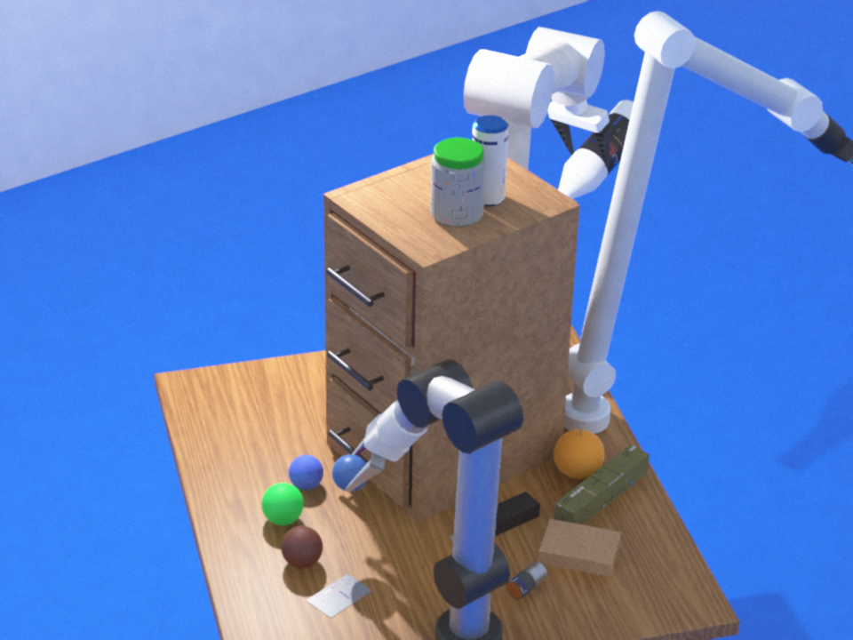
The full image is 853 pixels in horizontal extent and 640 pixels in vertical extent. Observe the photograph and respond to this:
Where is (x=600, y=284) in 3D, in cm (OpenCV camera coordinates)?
(28.2, -5.8, 326.2)

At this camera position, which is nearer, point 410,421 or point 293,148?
point 410,421

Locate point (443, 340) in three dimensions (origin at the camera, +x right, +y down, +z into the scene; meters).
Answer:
(0.026, 0.031, 3.027)

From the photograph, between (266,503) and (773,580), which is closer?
(266,503)

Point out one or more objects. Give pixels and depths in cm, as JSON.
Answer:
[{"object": "can", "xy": [493, 156], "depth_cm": 301.2}, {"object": "box", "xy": [579, 548], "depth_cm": 311.5}]

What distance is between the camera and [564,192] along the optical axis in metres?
3.806

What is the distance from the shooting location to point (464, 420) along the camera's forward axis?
105.88 inches

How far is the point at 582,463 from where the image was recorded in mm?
3251

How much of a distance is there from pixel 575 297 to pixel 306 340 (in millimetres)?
678

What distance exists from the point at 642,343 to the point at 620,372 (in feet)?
0.444

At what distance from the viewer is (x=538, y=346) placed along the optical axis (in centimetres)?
317.5

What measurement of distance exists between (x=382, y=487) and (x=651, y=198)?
7.473 feet

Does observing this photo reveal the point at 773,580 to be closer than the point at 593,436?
No

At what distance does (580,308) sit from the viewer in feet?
16.054

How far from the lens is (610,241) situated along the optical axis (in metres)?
3.221

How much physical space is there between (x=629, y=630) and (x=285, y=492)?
0.579 meters

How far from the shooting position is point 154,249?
507.5cm

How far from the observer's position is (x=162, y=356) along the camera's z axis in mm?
4696
